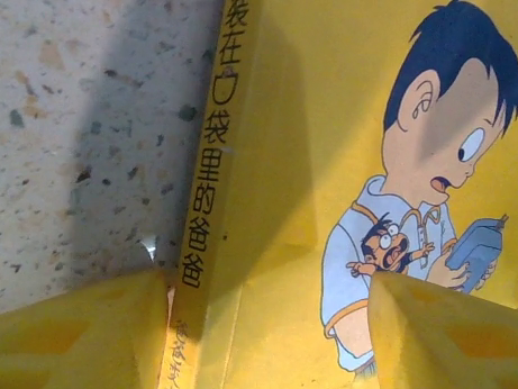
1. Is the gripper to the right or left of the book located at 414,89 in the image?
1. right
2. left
2.
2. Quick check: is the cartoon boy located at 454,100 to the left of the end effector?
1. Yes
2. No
2.
